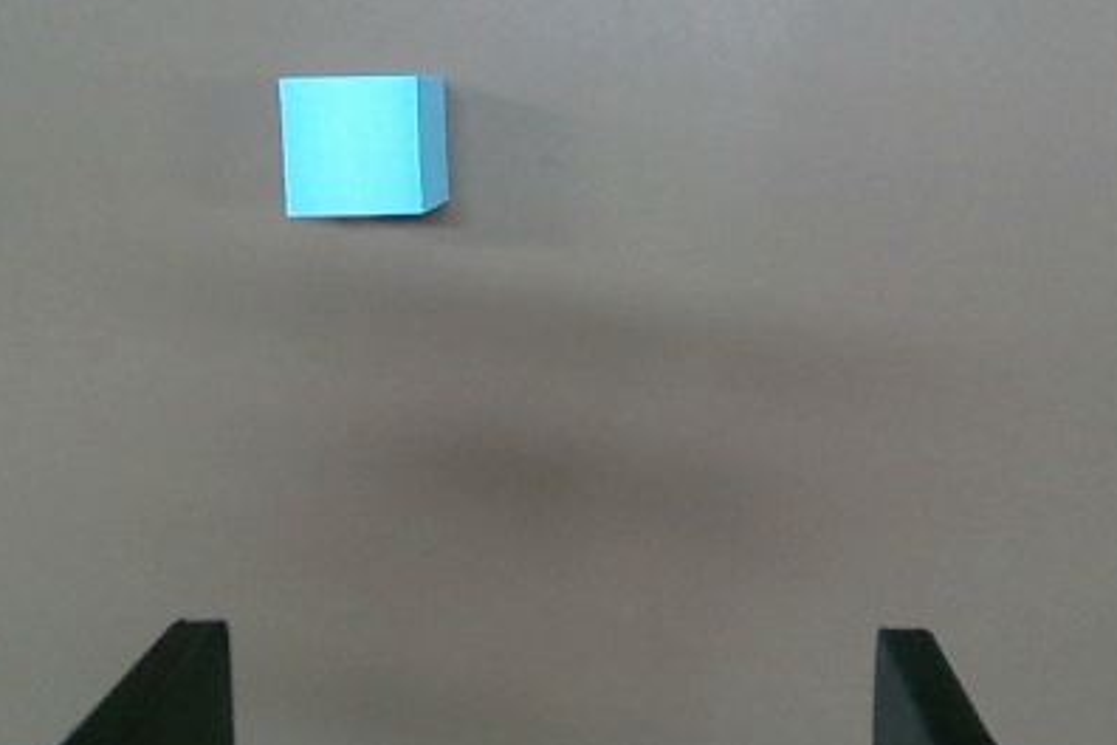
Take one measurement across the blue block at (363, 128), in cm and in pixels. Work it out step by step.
Real span ≈ 6.0 cm
Edges: (363, 77), (363, 215)
Span in the image = 215 − 77 = 138 px
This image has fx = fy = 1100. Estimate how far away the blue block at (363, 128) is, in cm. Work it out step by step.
Distance = focal length × real span / span in the image = 1100 × 6.0 / 138 = 47.8 cm
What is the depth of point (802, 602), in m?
0.564
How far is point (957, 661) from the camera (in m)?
0.567
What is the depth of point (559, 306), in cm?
54.2
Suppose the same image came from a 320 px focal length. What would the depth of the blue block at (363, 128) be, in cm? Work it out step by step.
Distance = focal length × real span / span in the image = 320 × 6.0 / 138 = 13.9 cm
